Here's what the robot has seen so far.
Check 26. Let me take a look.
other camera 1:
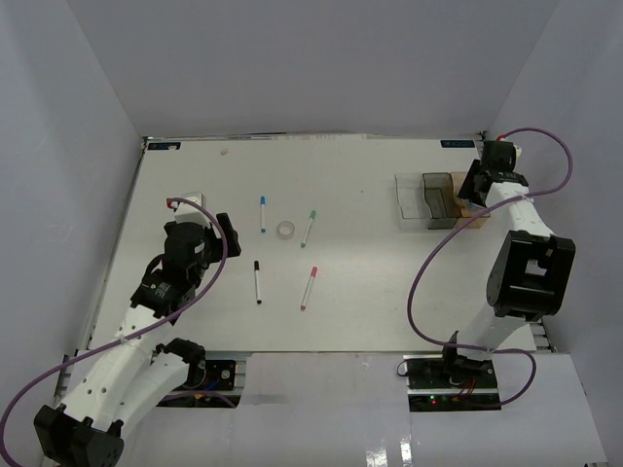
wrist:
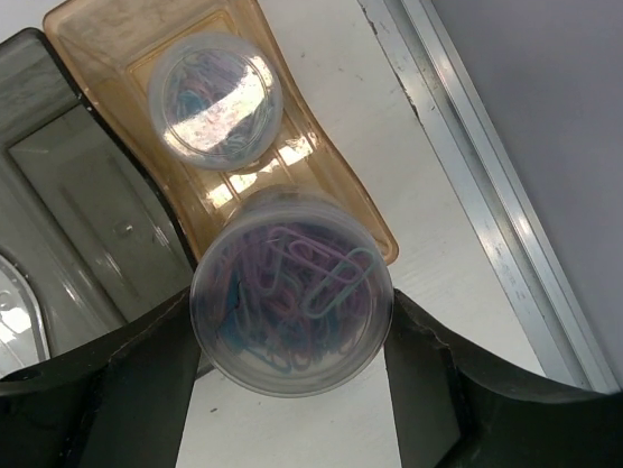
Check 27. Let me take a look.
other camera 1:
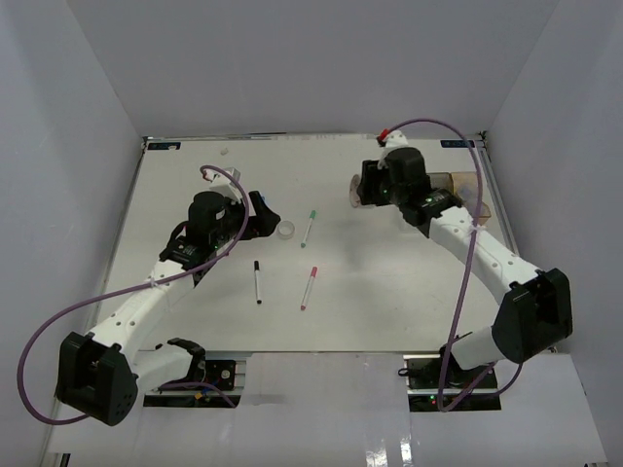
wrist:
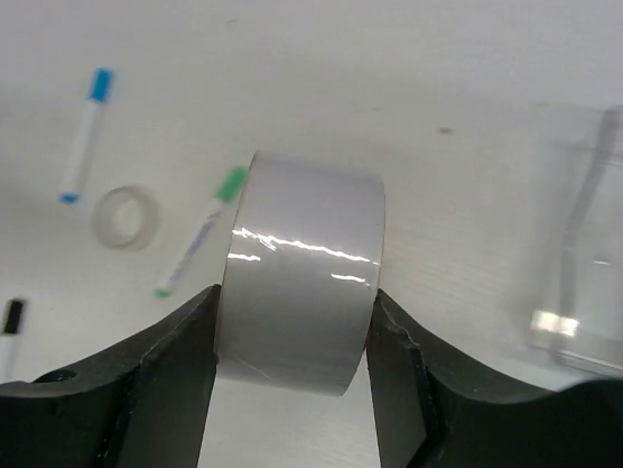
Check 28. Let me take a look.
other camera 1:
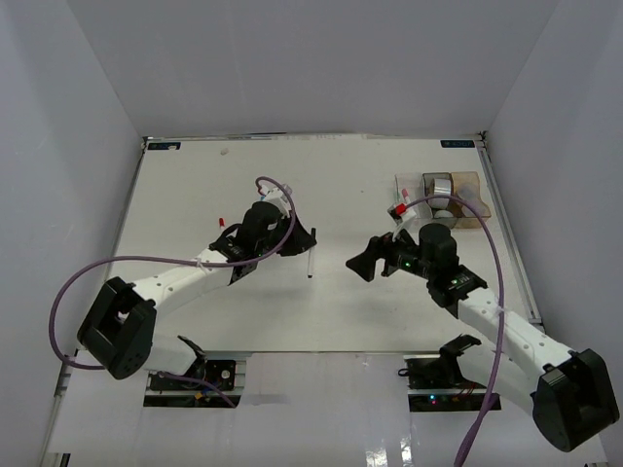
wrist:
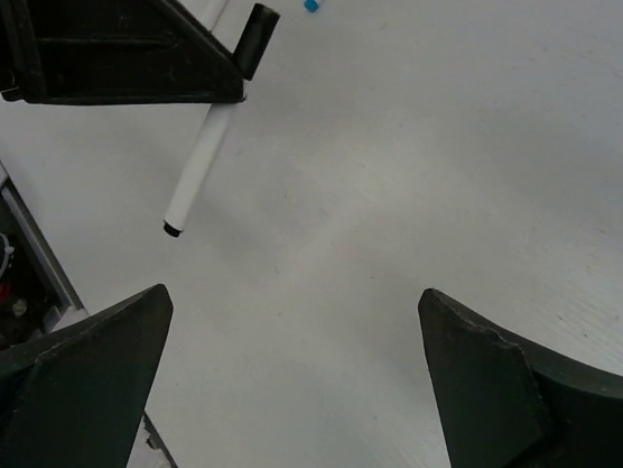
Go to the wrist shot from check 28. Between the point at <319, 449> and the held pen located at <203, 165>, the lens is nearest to the held pen located at <203, 165>.
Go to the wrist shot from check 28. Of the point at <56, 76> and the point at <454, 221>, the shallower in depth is the point at <56, 76>.
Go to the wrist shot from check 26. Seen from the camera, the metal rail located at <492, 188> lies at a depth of 28.0 centimeters.
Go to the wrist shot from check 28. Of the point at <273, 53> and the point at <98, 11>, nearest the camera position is the point at <98, 11>.
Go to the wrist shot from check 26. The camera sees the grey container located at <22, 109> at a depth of 22.3 centimeters.
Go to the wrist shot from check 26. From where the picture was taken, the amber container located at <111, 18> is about 19.5 centimeters away.
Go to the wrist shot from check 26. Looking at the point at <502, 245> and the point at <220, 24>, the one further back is the point at <502, 245>.
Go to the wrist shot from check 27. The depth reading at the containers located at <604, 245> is 30.9 centimeters.
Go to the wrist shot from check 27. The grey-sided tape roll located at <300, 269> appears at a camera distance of 13.1 centimeters.
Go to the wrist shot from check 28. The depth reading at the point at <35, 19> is 16.9 centimeters.
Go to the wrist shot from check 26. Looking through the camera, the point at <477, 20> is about 25.4 centimeters away.
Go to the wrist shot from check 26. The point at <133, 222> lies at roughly 24.8 centimeters from the camera.
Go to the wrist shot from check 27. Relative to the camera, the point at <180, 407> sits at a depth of 10.1 centimeters.
